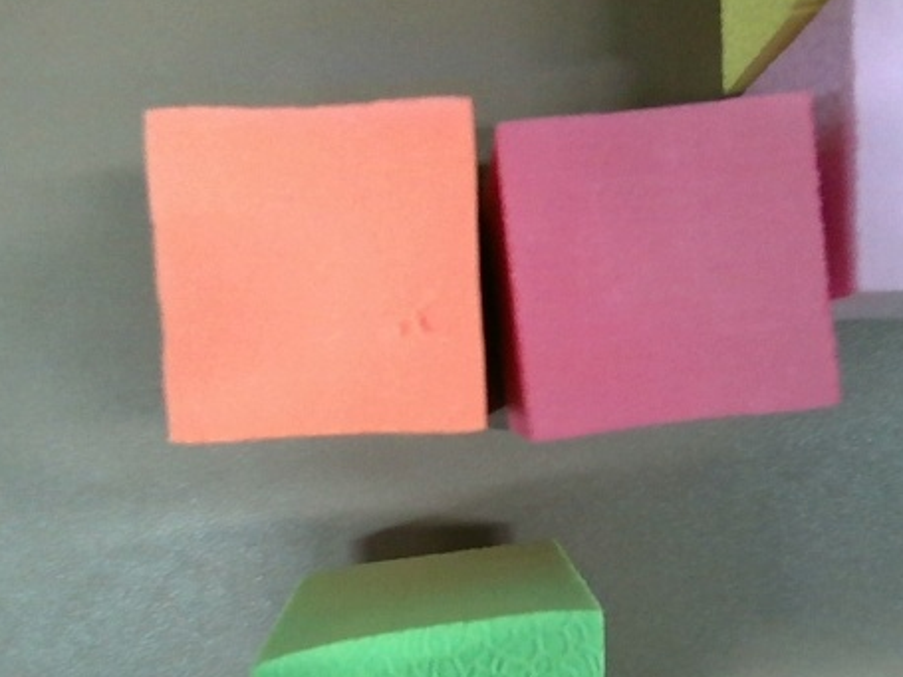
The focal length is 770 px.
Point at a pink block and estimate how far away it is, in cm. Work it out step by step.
Pixel: (663, 245)
Edge pixels: (506, 283), (822, 251)
Size in the image = sqrt((822 - 506)^2 + (283 - 251)^2) = 318 px
True size: about 5.9 cm
Depth = focal length * true size / size in the image = 770 * 5.9 / 318 = 14.3 cm
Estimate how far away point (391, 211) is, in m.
0.138
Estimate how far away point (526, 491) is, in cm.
20.2
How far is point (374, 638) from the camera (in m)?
0.124
